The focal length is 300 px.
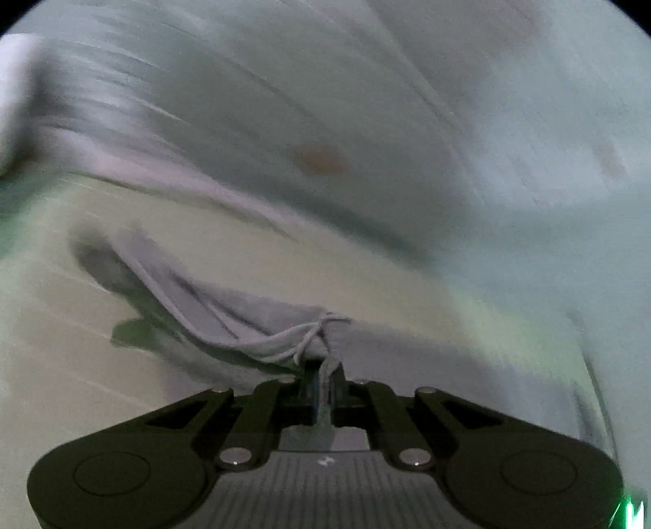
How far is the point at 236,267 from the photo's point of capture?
1.087ft

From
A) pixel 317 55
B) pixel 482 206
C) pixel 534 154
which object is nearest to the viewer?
pixel 317 55

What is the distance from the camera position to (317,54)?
25.9cm

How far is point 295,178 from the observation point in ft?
1.257

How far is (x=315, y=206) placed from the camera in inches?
16.25

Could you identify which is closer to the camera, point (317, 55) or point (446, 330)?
point (317, 55)

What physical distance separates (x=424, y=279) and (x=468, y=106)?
0.908ft

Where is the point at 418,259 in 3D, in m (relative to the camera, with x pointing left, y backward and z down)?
(-0.149, -0.476, -0.056)

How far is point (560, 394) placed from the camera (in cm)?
45.9

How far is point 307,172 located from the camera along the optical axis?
0.375 meters

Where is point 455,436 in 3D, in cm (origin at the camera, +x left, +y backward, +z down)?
(-3.1, -6.4, 3.5)

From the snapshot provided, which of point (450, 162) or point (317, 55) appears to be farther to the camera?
point (450, 162)

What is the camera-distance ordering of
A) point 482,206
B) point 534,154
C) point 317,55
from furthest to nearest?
point 482,206, point 534,154, point 317,55

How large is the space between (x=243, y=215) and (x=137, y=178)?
166 millimetres

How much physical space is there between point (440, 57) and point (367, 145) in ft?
0.485

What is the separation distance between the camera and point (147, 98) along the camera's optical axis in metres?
0.303

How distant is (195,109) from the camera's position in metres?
0.316

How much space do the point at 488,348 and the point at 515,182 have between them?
0.854 feet

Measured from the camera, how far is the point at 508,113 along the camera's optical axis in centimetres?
28.3

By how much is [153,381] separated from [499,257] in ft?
1.734

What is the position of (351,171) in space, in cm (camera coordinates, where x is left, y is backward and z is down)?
(-3.1, -36.8, -15.6)

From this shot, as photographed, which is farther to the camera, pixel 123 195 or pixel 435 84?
pixel 123 195

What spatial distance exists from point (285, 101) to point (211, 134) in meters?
0.112
